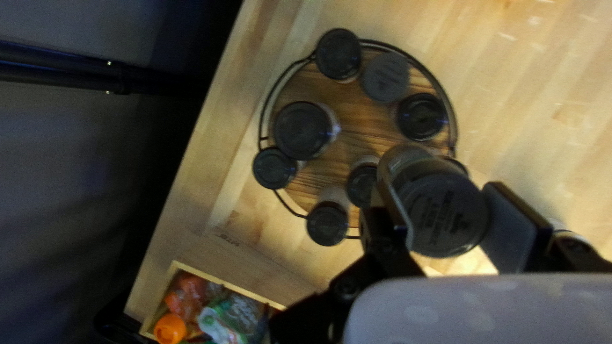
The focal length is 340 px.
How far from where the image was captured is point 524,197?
42.7 cm

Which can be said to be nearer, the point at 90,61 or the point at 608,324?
the point at 608,324

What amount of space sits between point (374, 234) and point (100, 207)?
647mm

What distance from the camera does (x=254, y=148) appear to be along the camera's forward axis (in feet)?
1.571

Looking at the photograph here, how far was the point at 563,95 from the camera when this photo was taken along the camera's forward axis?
0.396 metres

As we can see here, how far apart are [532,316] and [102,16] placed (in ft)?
1.866

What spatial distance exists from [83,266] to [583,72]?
33.81 inches

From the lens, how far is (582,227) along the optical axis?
422mm

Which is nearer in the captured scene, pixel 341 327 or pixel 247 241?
pixel 341 327

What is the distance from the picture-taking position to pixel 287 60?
445 mm

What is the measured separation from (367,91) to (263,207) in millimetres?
255

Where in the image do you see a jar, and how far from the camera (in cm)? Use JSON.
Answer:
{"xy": [446, 214], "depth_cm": 15.1}

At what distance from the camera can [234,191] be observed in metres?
0.498

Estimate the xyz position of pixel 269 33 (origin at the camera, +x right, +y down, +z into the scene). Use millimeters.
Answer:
(-45, -191, 442)

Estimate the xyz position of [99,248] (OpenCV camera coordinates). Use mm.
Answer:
(-417, 144, 681)

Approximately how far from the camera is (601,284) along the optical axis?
7.8 cm

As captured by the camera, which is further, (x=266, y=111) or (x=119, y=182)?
(x=119, y=182)

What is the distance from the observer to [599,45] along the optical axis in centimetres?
37.9
